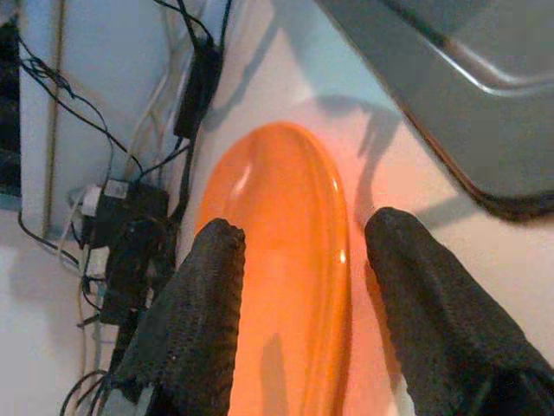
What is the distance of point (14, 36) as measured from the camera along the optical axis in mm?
432

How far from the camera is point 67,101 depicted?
510 millimetres

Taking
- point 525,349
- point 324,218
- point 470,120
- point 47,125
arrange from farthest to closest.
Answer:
point 47,125 > point 324,218 > point 470,120 > point 525,349

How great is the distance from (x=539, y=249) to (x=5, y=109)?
713mm

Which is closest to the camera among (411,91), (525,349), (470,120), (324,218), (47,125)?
(525,349)

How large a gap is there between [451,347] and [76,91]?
585 mm

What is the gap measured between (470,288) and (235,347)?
0.052 metres

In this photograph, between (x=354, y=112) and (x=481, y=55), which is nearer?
(x=481, y=55)

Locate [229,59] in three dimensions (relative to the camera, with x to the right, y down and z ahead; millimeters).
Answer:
(-59, -178, 410)

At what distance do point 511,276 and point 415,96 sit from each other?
6.4 cm

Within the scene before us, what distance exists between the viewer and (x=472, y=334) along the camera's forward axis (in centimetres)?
6.0

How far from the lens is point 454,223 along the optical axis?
89 mm

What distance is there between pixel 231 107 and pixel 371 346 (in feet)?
0.989

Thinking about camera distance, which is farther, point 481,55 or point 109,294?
point 109,294

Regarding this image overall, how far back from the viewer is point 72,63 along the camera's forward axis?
0.475m

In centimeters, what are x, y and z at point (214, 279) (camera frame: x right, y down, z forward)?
(-1.4, 1.5, 7.4)

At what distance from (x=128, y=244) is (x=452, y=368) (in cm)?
46.6

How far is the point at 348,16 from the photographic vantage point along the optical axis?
6.58 inches

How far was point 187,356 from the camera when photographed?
5.9 cm

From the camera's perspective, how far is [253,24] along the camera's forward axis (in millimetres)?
347

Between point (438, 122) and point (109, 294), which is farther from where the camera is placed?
point (109, 294)

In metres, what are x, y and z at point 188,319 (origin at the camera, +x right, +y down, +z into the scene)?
(-0.017, 0.020, 0.064)

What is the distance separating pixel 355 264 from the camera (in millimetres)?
123
